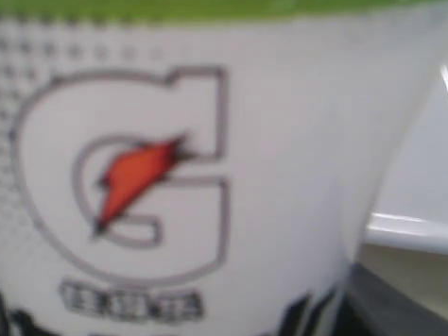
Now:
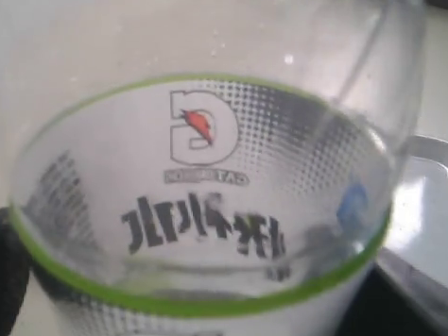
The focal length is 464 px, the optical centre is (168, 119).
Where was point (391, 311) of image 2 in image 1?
on the gripper
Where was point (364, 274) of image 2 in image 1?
on the gripper
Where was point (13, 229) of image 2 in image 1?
on the gripper
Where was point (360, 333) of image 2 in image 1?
on the gripper
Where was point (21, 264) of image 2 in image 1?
on the gripper
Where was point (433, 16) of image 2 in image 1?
out of view
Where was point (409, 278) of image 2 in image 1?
on the gripper
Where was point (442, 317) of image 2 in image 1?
on the gripper
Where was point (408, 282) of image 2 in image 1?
on the gripper
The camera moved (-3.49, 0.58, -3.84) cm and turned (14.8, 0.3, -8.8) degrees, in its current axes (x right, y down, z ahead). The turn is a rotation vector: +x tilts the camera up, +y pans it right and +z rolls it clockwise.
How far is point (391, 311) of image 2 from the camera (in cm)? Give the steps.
In image 1: it moves with the camera, so can't triangulate
Estimated depth ≈ 8.0 cm
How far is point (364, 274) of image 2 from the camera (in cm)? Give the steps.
In image 1: it moves with the camera, so can't triangulate
Estimated depth ≈ 9.0 cm
